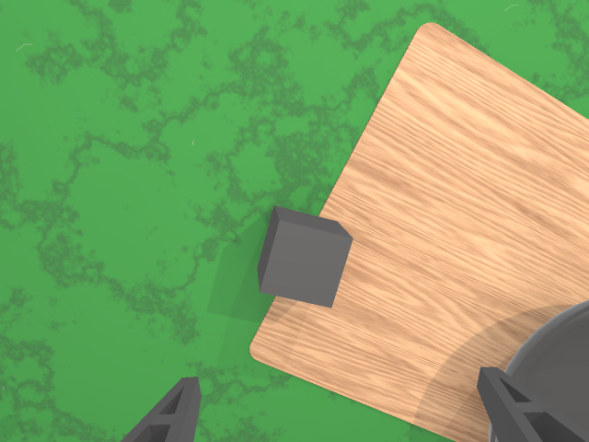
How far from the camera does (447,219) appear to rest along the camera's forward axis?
28.2 cm

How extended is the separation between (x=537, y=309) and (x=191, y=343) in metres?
0.231

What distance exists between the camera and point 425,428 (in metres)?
0.315

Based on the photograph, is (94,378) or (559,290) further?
(559,290)

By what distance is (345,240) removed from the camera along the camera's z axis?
0.770ft

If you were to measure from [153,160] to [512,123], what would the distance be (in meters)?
0.215

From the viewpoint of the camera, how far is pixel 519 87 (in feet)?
0.880

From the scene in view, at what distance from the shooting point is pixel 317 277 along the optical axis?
23.7 cm

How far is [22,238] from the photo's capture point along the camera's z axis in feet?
0.840

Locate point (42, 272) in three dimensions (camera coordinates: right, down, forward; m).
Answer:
(-0.147, 0.030, 0.262)

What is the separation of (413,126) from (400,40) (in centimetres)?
4.9

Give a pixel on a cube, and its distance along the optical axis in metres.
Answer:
[303,257], 0.234 metres

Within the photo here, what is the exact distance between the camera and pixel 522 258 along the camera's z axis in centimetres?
29.4

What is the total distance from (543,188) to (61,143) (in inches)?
11.44

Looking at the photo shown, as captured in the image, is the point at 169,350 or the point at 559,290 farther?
the point at 559,290

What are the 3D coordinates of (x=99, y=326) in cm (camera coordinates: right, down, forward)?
(-11.9, 6.4, 27.3)

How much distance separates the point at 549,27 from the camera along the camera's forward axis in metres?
0.264

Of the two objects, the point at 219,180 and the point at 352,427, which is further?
the point at 352,427
